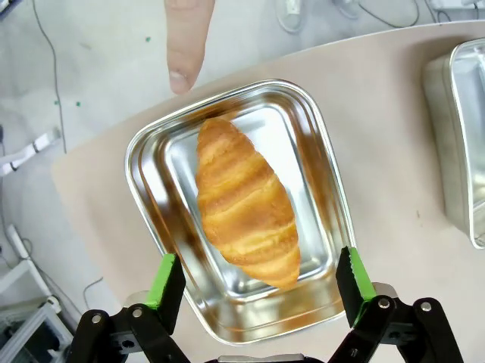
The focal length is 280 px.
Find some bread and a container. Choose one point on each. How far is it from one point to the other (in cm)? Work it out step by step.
Bread: pixel (246, 203), depth ≈ 18.1 cm
Container: pixel (152, 144), depth ≈ 18.8 cm
Difference in the image plane ≈ 7.8 cm
Depth difference = 18.8 - 18.1 = 0.7 cm
Distance = √(difference in the image plane² + depth difference²) = √(7.8² + 0.7²) = 7.8 cm
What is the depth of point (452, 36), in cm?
18.3
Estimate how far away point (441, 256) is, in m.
0.24
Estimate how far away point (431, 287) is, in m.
0.25
